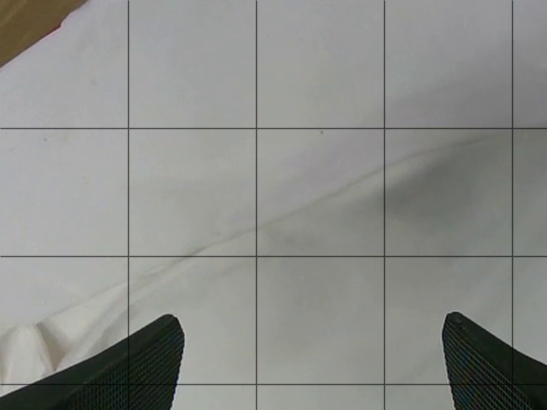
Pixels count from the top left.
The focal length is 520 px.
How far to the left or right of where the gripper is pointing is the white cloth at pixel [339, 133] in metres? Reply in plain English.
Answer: Lining my fingers up with the white cloth at pixel [339, 133] takes a sideways move of 0.010 m right.
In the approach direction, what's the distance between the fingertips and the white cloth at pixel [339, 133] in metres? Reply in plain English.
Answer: The along-axis distance from the fingertips to the white cloth at pixel [339, 133] works out to 0.093 m.
